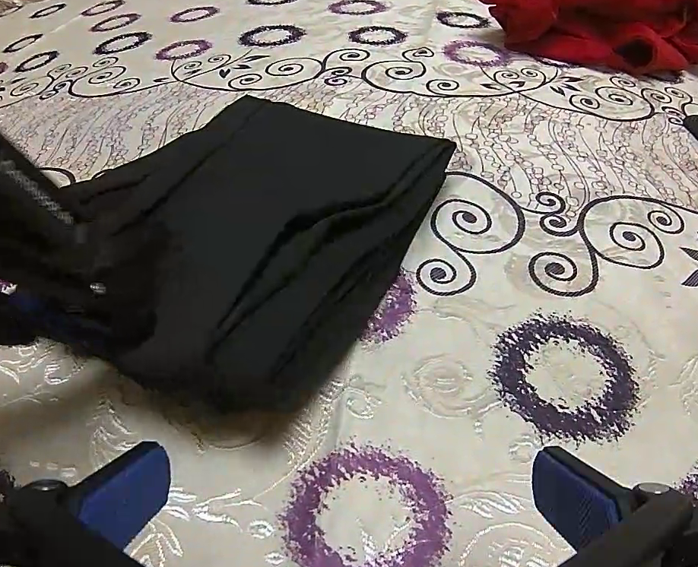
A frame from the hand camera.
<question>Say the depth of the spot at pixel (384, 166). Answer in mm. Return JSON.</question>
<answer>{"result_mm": 301}</answer>
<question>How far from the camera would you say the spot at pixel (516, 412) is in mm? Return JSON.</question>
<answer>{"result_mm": 222}</answer>
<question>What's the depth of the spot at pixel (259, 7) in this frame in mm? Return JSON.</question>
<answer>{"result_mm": 619}</answer>
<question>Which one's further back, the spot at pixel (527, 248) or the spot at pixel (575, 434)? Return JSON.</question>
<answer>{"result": "spot at pixel (527, 248)"}</answer>
